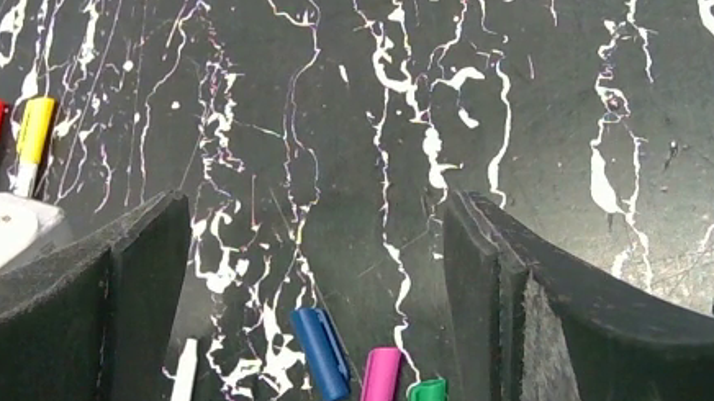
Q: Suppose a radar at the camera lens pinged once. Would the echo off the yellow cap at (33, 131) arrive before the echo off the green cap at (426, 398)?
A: no
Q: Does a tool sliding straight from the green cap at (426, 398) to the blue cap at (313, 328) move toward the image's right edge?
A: no
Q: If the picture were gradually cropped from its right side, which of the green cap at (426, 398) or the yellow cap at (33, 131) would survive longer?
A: the yellow cap
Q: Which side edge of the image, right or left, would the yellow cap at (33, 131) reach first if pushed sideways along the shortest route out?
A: left
